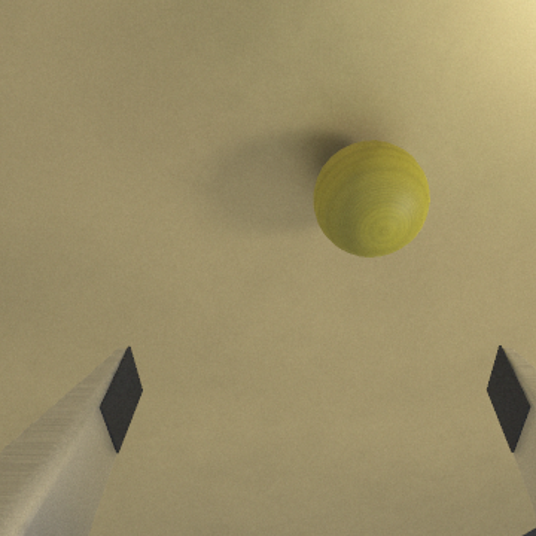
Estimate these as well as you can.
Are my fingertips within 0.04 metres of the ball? No
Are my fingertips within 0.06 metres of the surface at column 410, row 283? No
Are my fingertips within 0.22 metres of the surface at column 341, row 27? Yes
